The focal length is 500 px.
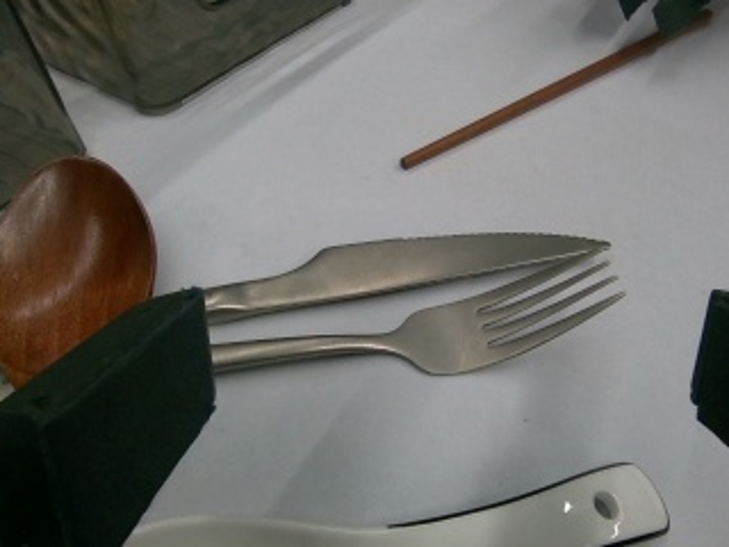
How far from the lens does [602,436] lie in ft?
0.42

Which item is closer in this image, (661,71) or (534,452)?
(534,452)

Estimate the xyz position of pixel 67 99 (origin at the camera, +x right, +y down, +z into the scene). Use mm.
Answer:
(-123, -73, 217)

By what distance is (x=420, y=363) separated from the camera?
139 millimetres

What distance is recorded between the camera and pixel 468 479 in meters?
0.12

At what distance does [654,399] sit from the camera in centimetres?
13.5

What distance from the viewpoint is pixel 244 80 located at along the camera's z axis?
0.23 meters

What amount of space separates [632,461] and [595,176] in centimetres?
11.9

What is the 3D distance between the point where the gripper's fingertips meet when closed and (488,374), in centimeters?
3.9

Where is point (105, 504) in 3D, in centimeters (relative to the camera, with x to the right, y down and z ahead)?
(-3.1, 2.8, 6.2)

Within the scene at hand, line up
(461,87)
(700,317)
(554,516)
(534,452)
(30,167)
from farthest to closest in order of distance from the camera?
(461,87)
(30,167)
(700,317)
(534,452)
(554,516)

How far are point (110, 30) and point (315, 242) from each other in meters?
0.11

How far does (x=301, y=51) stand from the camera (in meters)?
0.25

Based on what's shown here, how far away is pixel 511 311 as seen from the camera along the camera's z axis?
15.3 centimetres

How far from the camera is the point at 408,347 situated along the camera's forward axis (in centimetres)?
14.2

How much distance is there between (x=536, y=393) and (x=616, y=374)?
0.087ft

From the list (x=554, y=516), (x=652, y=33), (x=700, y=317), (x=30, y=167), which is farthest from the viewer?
(x=652, y=33)

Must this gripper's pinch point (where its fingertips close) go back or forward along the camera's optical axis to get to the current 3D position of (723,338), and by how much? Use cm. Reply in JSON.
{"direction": "back", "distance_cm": 4.2}

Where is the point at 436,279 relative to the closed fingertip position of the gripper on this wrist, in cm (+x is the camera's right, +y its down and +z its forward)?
(0.3, -0.6, 4.3)

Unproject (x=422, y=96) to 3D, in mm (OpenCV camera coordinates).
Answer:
(28, -82, 229)

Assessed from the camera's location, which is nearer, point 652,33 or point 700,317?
point 700,317

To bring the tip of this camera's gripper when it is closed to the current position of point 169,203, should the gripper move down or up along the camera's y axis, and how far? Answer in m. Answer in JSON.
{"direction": "up", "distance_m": 0.032}

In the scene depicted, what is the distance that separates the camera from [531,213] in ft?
0.60

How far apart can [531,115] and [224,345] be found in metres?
0.17

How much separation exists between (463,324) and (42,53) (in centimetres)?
21.5

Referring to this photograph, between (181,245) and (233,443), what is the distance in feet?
0.23

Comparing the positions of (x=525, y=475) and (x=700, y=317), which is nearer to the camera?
(x=525, y=475)
